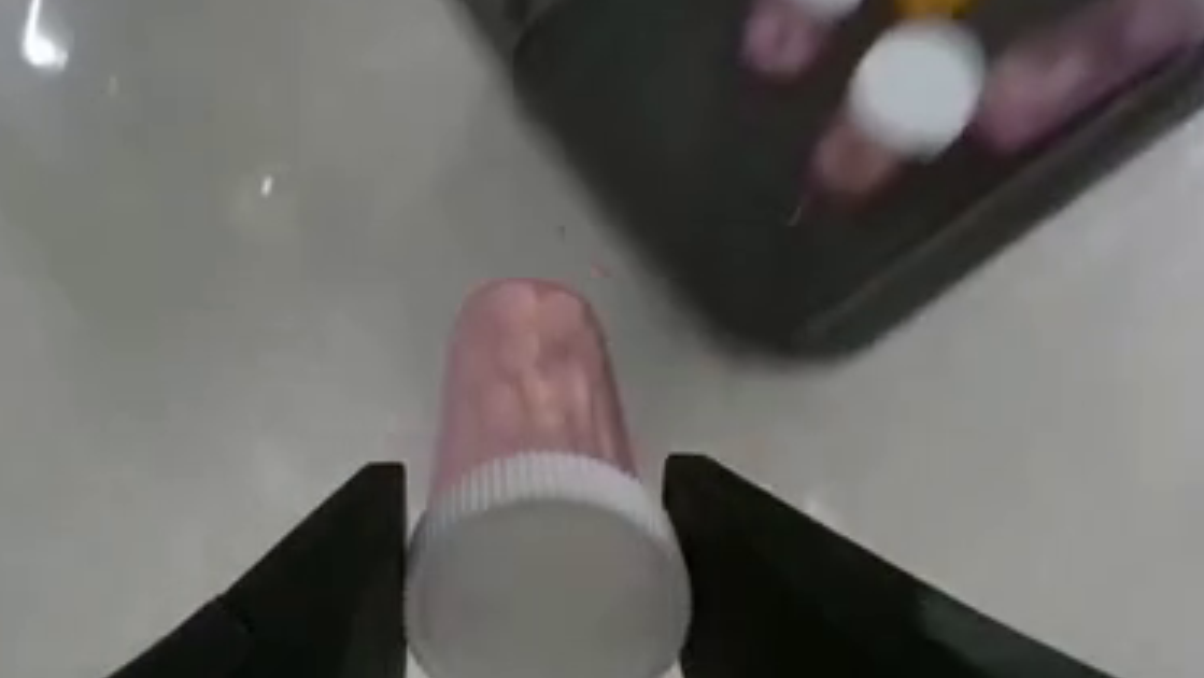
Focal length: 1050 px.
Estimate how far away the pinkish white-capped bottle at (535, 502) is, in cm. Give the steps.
Real size ~ 2.0 cm
Edge pixels: (427, 502), (660, 502)
Size in the image = 660 - 427 = 233 px
Depth = focal length * real size / size in the image = 1050 * 2.0 / 233 = 9.0 cm
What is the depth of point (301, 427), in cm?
31.0
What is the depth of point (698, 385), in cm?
29.4
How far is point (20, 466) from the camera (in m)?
0.321
